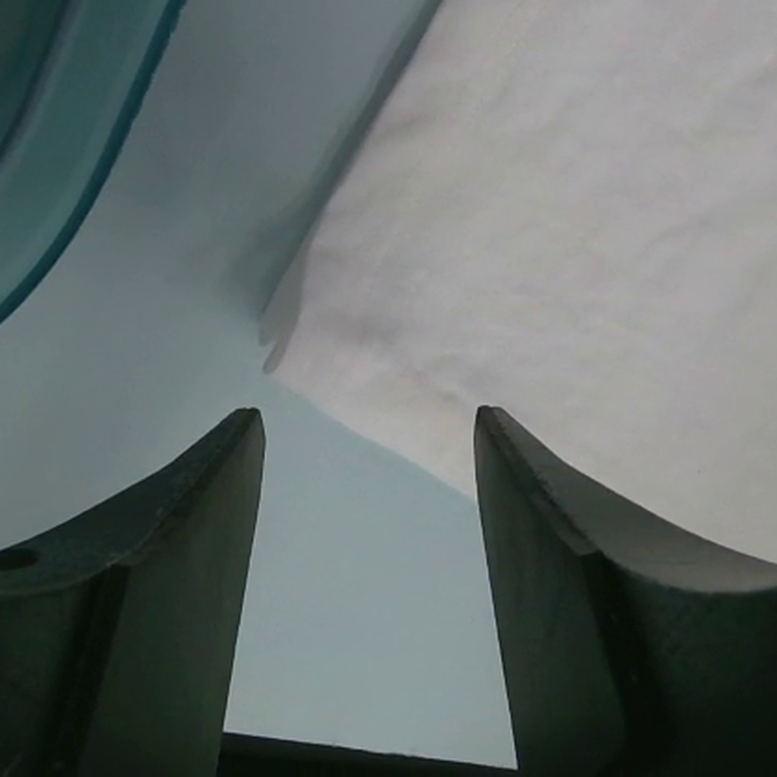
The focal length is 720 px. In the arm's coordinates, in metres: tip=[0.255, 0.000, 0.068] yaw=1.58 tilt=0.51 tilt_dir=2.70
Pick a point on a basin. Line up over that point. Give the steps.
Basin: pixel (54, 241)
Spot straight below the gripper: (326, 325)
Error right in the image ≈ -0.063 m
Error up in the image ≈ 0.029 m
Image right, in the arm's axes = (cos(yaw), sin(yaw)) = (cos(1.58), sin(1.58)) = (-0.009, 1.000)
Image up, in the arm's axes = (-sin(yaw), cos(yaw)) = (-1.000, -0.009)
Move = error right × image right + error up × image up = -0.063 × (-0.009, 1.000) + 0.029 × (-1.000, -0.009) = (-0.028, -0.063) m
New position = tip + move = (0.255, 0.000) + (-0.028, -0.063) = (0.227, -0.063) m
Length of the move = √((-0.028)² + (-0.063)²) = 0.069 m
Lined up already (within 0.02 m)? 0.069 ≥ 0.02, so no
